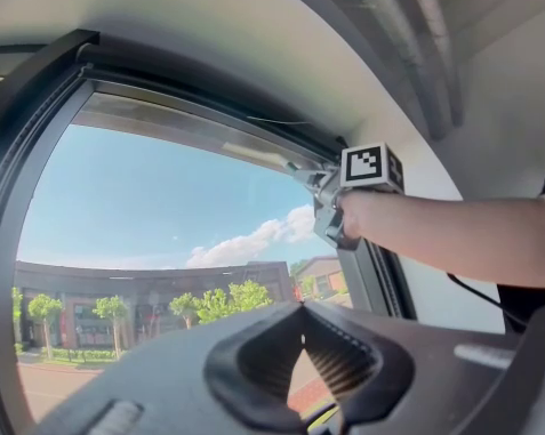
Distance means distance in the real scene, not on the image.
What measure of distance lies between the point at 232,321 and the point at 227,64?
1.712ft

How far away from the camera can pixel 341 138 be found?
2.086 ft

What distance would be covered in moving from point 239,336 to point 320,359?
0.057 m

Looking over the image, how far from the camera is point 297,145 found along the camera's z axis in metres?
0.485

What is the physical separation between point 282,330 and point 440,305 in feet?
1.828

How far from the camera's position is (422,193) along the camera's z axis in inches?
15.66

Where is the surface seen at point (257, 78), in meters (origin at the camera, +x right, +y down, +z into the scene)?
(-0.050, -0.376, 0.396)

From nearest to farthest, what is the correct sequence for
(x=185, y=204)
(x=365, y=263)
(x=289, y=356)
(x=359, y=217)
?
(x=289, y=356) → (x=359, y=217) → (x=185, y=204) → (x=365, y=263)

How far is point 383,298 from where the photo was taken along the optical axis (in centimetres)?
41.8

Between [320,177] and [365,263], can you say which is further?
[365,263]

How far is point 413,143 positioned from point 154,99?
716 mm

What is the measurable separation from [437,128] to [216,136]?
4.669 feet

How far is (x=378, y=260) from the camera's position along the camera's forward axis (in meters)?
0.450

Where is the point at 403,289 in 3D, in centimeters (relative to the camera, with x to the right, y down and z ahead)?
(39.0, 22.1, 40.9)

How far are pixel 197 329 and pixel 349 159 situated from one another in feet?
0.820

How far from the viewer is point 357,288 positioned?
0.500 m

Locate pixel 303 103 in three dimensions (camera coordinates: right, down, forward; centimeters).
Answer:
(9.0, -36.5, 48.4)

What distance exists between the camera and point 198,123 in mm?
410

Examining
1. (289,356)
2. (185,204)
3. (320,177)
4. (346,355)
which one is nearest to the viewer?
(346,355)

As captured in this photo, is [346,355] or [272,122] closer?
[346,355]

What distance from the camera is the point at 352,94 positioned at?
45.8cm

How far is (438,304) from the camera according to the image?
0.327 metres
